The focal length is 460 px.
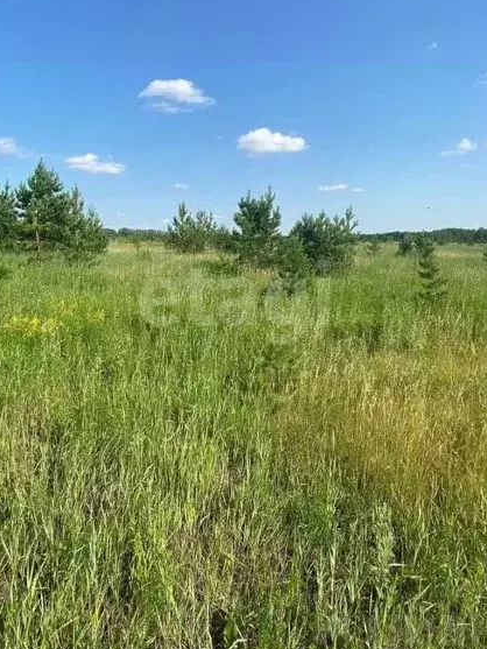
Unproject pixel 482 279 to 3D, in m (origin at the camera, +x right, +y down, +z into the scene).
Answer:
(6.77, -1.30, 13.09)

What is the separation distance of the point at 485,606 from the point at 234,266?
13.3 meters

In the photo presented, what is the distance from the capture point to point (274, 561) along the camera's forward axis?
2119mm

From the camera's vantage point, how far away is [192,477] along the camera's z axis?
8.48ft

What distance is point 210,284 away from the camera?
10659 millimetres

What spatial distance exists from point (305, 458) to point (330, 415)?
61 centimetres

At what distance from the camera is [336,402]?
3658 mm

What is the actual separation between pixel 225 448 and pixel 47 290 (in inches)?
290

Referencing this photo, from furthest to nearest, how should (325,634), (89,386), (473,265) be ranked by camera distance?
(473,265) > (89,386) > (325,634)

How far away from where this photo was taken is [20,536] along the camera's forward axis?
212 centimetres

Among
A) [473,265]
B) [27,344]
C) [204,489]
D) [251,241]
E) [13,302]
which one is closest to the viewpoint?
[204,489]

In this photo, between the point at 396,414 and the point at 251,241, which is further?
the point at 251,241

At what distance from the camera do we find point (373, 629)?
67.6 inches

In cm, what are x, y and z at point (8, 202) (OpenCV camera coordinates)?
(-1092, -570, 2096)

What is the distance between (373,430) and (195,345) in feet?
8.60

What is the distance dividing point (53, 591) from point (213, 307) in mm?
5818

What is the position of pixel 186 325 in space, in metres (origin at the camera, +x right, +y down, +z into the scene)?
(-0.73, 0.01, 5.94)

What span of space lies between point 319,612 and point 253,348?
316cm

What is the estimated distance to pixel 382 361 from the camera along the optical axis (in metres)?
4.77

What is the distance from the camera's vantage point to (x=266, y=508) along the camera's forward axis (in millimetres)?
2396

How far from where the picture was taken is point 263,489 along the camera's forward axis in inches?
97.8

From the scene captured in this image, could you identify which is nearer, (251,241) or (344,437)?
(344,437)

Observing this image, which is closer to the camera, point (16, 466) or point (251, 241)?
point (16, 466)
